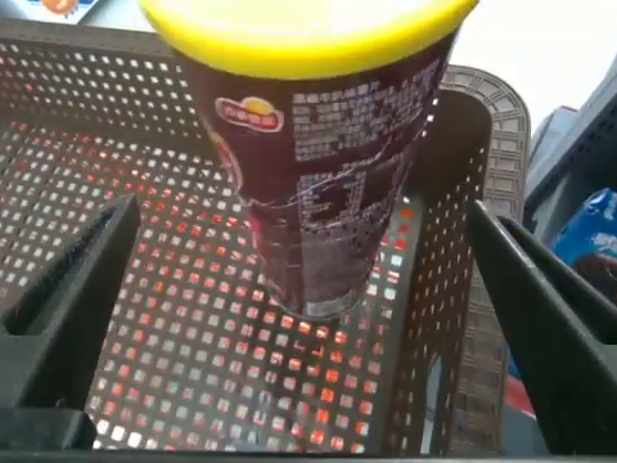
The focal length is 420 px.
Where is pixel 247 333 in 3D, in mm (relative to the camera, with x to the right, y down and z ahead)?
(-39, 65, 262)

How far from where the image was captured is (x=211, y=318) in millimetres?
267

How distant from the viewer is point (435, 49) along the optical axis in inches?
3.03

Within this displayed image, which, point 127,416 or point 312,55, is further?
point 127,416

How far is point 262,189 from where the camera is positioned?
4.16 inches

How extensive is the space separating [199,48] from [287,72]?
15 millimetres

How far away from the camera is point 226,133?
8.9 centimetres

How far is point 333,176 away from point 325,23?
3.7cm

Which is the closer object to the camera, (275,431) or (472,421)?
(472,421)

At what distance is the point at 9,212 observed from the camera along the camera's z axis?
11.96 inches

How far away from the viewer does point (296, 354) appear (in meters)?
0.257

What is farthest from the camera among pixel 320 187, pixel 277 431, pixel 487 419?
pixel 277 431

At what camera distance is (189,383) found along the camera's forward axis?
0.820 feet

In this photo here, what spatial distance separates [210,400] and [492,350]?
0.526 ft

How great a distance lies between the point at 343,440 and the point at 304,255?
0.147m

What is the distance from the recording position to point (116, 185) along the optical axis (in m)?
0.308

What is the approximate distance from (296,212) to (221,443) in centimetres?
18.3

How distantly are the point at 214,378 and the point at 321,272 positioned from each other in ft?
0.454

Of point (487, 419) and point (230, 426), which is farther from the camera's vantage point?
point (230, 426)

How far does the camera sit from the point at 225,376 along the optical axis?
251 millimetres

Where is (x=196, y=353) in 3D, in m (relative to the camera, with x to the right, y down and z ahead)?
(-0.071, 0.076, 0.257)

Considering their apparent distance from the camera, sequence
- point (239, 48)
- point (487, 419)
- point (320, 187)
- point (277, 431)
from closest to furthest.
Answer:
1. point (239, 48)
2. point (320, 187)
3. point (487, 419)
4. point (277, 431)

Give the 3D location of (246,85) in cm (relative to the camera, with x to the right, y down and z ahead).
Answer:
(-1.1, -2.6, 7.3)
